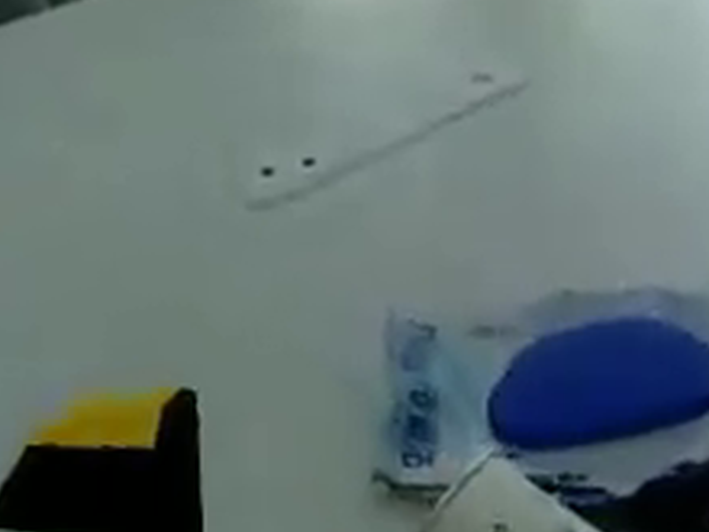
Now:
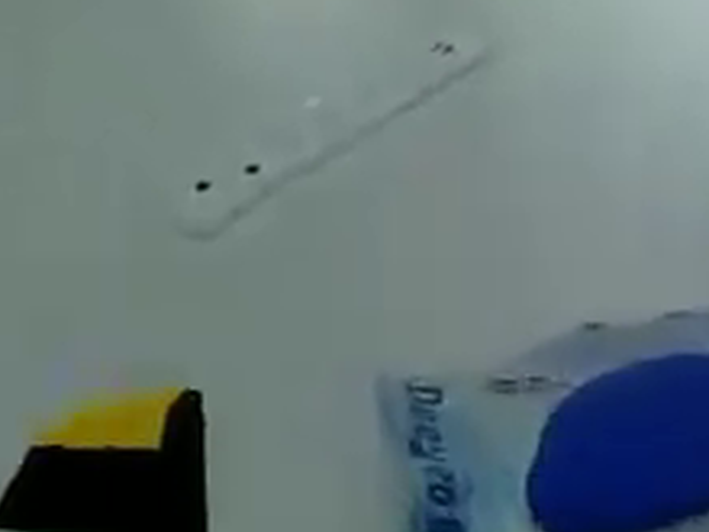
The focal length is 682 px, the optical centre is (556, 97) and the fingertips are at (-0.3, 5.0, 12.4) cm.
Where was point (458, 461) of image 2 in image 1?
[437, 378]
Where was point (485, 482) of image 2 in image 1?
[456, 395]
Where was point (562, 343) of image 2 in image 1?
[539, 303]
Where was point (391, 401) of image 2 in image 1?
[395, 331]
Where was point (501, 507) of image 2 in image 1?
[466, 416]
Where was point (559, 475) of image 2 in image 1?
[514, 398]
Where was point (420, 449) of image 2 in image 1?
[409, 365]
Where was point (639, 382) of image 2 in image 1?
[589, 336]
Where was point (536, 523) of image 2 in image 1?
[491, 430]
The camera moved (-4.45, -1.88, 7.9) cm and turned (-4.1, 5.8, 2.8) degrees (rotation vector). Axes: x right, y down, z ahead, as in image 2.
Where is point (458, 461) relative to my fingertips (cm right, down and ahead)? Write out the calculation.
In image 1: (437, 378)
Lens distortion: too large to triangulate
Estimated depth ~ 22.7 cm
Right of the camera ~ -3.7 cm
Down from the camera ~ 13.6 cm
From the fingertips = (right, down, depth) - fingertips = (-3.7, 13.6, 22.7) - (-0.3, 5.0, 12.4) = (-3.4, 8.6, 10.3) cm
Between the fingers? no
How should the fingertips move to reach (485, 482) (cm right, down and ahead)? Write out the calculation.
In image 1: (456, 395)
Lens distortion: too large to triangulate
Estimated depth ~ 22.1 cm
Right of the camera ~ -2.6 cm
Down from the camera ~ 14.1 cm
From the fingertips = (right, down, depth) - fingertips = (-2.6, 14.1, 22.1) - (-0.3, 5.0, 12.4) = (-2.3, 9.1, 9.7) cm
Between the fingers? no
